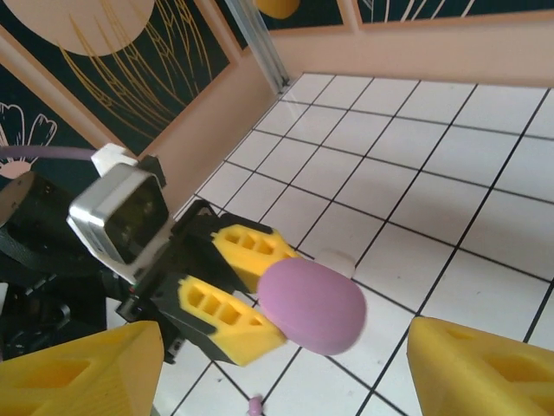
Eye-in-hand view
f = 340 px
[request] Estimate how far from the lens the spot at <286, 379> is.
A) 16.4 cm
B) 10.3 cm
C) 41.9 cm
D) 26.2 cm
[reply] C
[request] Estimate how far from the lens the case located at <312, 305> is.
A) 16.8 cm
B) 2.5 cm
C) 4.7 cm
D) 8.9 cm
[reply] A
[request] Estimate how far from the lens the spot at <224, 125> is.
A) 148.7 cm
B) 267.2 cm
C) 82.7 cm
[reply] C
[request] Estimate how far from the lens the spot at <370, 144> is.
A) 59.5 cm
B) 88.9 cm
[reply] A
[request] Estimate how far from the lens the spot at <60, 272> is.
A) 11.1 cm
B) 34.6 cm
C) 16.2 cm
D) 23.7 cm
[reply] D
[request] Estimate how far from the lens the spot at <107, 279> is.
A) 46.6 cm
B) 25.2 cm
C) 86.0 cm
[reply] B
